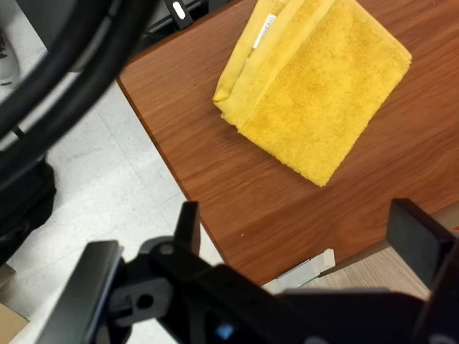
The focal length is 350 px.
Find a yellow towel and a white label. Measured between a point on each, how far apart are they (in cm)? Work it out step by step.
Yellow towel: pixel (304, 89), depth ≈ 38.7 cm
White label: pixel (270, 19), depth ≈ 37.0 cm
Difference across the image ≈ 7.9 cm
Depth difference = 38.7 - 37.0 = 1.7 cm
Total distance = sqrt(difference across the image^2 + depth difference^2) = sqrt(7.9^2 + 1.7^2) = 8.1 cm
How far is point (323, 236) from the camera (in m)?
0.453
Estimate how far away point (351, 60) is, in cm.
38.1
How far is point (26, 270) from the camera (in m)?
1.220
